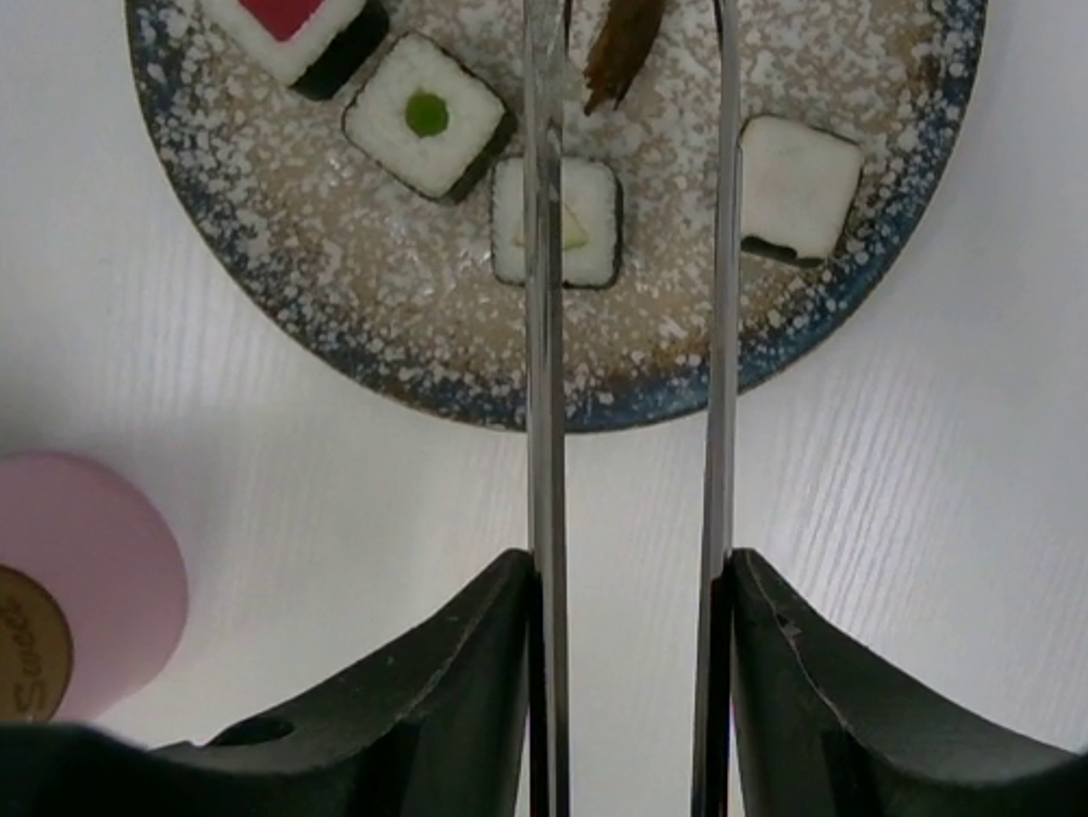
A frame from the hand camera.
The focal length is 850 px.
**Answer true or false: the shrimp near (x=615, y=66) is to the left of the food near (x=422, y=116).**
false

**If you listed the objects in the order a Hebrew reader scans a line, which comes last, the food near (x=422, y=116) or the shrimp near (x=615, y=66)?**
the food

